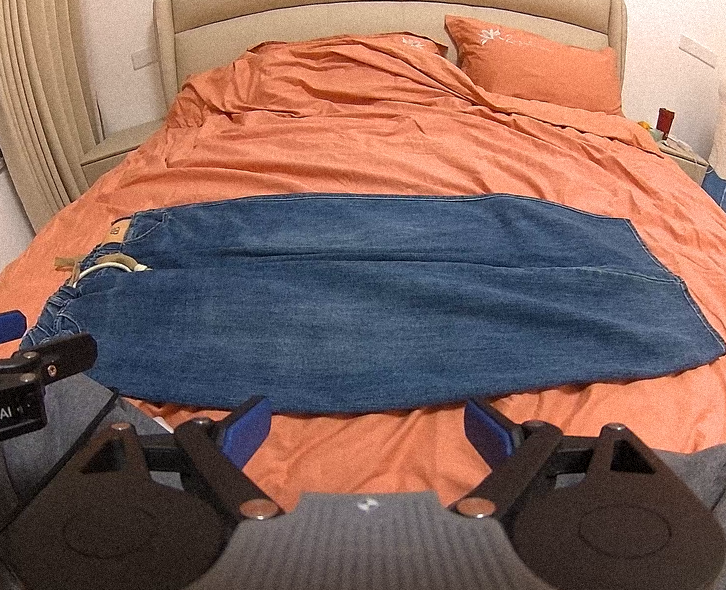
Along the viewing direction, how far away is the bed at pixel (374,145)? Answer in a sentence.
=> It's roughly 28.8 inches from the lens.
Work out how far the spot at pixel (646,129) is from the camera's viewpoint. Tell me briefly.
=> 45.6 inches from the camera.
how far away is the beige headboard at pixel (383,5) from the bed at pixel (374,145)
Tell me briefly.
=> Around 32.8 inches, point to point.
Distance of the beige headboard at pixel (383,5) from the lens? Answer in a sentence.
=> The beige headboard at pixel (383,5) sits about 41.4 inches away.
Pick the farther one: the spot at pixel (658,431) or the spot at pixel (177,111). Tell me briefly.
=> The spot at pixel (177,111), I'd say.
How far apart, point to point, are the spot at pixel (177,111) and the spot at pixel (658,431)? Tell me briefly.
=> Somewhere around 56.3 inches.
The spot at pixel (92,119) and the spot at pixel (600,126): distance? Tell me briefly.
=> Somewhere around 83.0 inches.
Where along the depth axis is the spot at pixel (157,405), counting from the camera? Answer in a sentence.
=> It's roughly 12.1 inches from the lens.
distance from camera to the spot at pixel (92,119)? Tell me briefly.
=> Approximately 49.8 inches.
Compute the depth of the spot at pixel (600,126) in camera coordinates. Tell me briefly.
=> 34.7 inches.
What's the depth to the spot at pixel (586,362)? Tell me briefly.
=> 12.7 inches from the camera.
